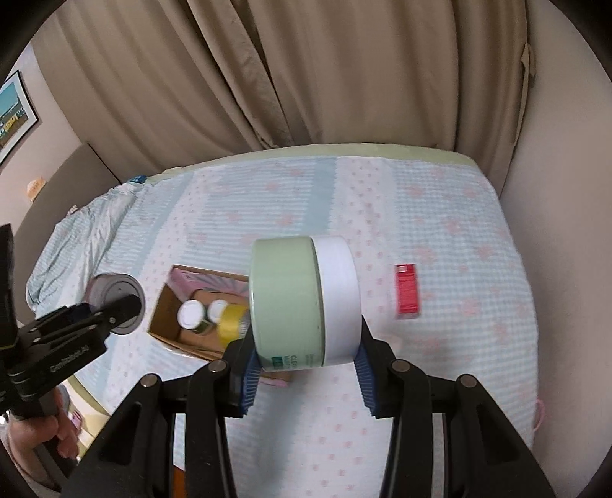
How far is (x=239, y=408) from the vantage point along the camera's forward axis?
6.3 cm

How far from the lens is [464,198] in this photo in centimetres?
52.1

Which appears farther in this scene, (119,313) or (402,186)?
(402,186)

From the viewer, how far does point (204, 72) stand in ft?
1.84

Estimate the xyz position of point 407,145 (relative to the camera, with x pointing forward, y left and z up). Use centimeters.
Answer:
(68.9, -34.6, 39.3)

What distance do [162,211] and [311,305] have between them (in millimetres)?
903

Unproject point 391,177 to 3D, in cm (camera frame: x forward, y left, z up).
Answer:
(60.8, -23.8, 23.3)

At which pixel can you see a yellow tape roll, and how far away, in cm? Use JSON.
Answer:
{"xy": [231, 320], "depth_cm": 39.2}

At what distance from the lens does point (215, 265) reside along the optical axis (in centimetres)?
57.3

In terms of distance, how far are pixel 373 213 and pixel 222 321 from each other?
41.7 cm

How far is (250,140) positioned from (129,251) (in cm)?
63.6

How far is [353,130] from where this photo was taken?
705 mm

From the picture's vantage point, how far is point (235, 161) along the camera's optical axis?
0.83 m

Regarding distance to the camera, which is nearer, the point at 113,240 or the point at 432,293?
the point at 432,293

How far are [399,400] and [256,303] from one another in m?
0.06

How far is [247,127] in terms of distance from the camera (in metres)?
0.78

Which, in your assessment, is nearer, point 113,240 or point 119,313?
point 119,313

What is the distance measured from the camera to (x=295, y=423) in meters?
0.34
